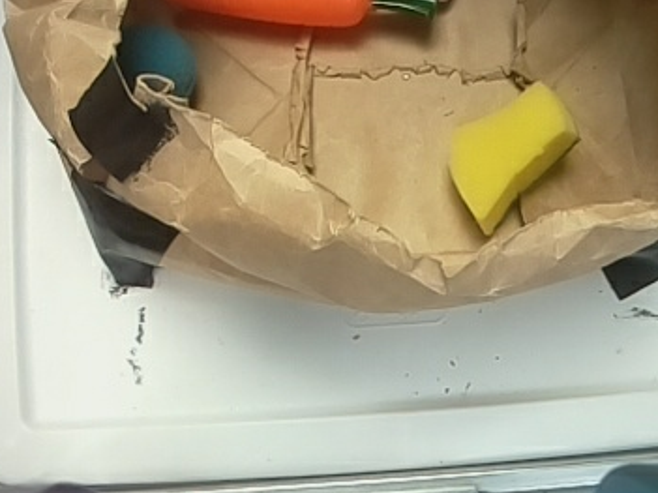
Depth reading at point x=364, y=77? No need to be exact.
31 cm
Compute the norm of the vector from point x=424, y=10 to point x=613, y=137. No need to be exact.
11 cm
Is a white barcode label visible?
Nope
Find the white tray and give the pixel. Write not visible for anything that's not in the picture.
x=381, y=390
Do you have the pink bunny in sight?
Nope
